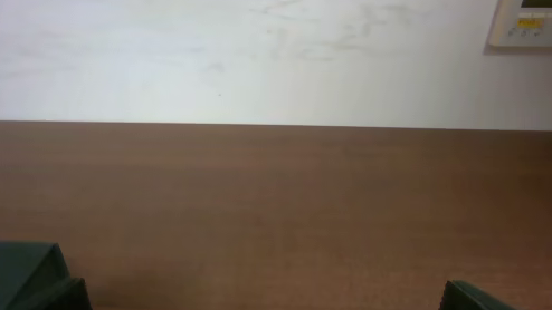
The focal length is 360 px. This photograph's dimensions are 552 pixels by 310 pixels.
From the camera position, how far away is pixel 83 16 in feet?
1.796

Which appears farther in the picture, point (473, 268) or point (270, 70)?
point (270, 70)

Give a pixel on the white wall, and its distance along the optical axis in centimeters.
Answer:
(244, 32), 56.3 centimeters

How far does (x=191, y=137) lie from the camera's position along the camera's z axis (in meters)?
0.575

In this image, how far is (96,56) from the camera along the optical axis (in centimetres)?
57.4

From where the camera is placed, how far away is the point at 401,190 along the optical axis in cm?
45.8

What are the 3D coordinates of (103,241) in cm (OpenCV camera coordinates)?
(-17.5, 8.8, 35.8)

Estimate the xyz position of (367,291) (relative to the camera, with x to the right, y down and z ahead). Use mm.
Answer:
(79, 118, 313)

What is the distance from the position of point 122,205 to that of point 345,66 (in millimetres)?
393

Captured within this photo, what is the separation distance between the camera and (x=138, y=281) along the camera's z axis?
31.4cm

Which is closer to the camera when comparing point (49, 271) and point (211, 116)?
point (49, 271)

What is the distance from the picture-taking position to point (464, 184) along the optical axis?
1.552 ft

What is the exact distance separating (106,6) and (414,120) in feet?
1.727

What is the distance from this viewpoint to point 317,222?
1.298ft

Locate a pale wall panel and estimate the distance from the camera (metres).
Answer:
[523, 27], 0.543 metres

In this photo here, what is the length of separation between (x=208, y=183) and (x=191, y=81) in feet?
0.707

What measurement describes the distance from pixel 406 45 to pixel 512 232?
31.5 cm

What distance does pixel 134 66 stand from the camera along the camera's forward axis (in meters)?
0.583

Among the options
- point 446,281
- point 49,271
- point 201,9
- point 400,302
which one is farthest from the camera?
point 201,9
